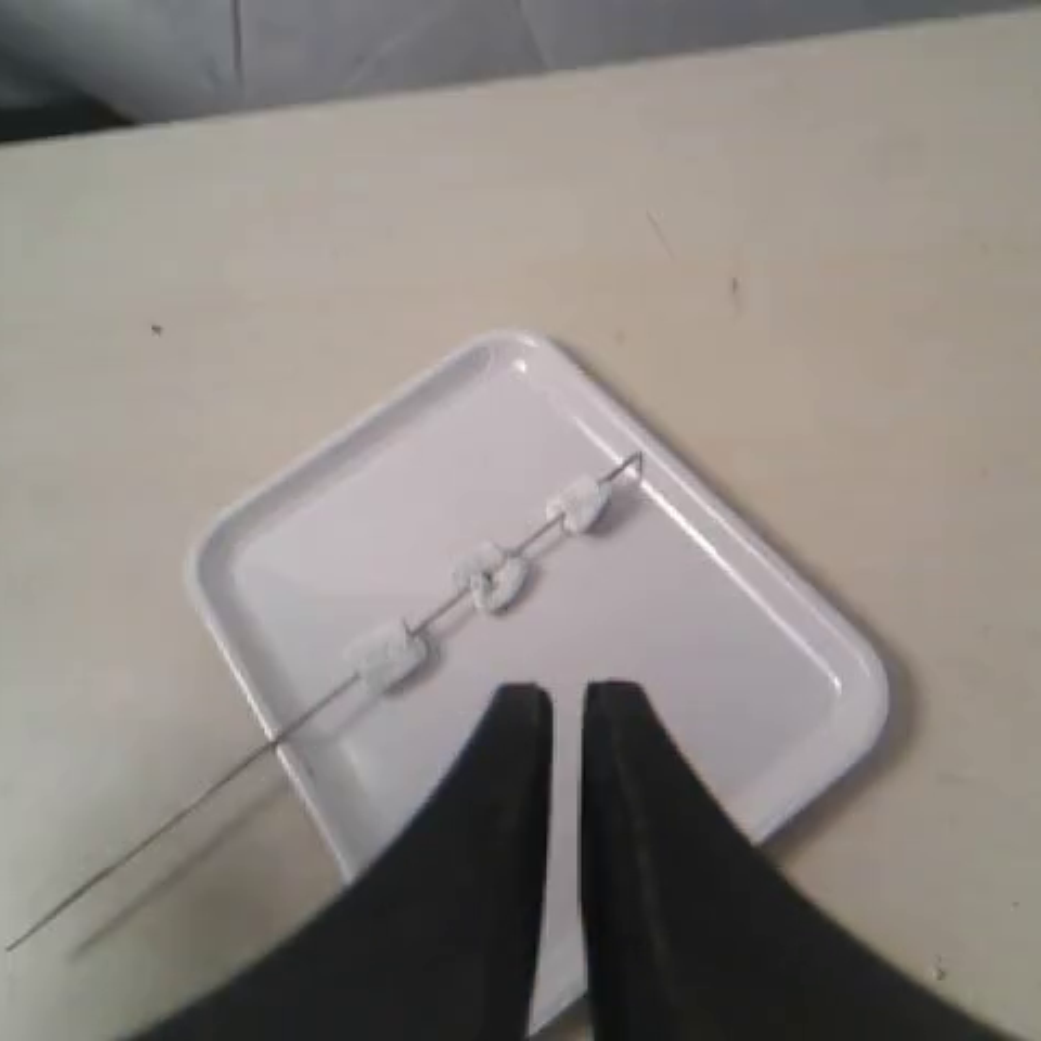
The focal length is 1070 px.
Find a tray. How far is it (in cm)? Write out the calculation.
Position in the image: (675, 601)
Edge pixels: (319, 823), (711, 494)
Size in the image = √((711 − 319)² + (823 − 494)²) = 512 px
Actual size ≈ 19.4 cm
Distance from the camera = focal length × actual size ÷ size in the image = 1070 × 19.4 ÷ 512 = 40.5 cm
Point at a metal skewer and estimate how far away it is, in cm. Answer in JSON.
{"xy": [304, 716], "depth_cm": 42.4}
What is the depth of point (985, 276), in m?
0.468
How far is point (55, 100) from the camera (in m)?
1.101
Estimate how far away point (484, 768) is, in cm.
9.4
